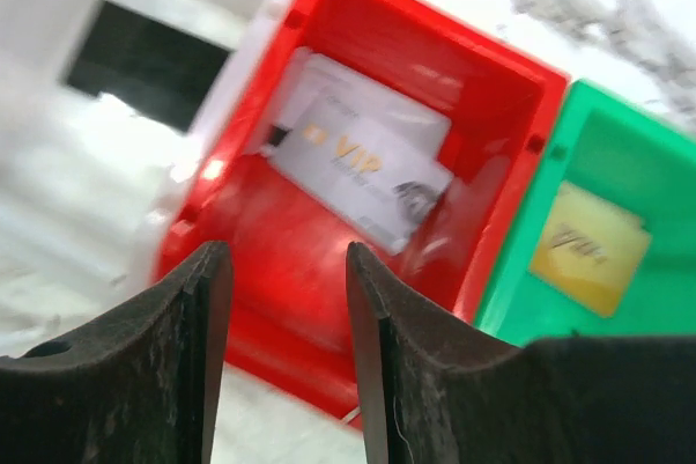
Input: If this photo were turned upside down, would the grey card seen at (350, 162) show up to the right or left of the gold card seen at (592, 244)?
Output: right
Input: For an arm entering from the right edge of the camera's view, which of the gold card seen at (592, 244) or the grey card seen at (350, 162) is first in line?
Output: the gold card
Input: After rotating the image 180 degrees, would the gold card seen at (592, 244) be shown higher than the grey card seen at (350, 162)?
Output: yes
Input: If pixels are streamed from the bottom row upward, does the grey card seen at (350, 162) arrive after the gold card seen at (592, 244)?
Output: yes
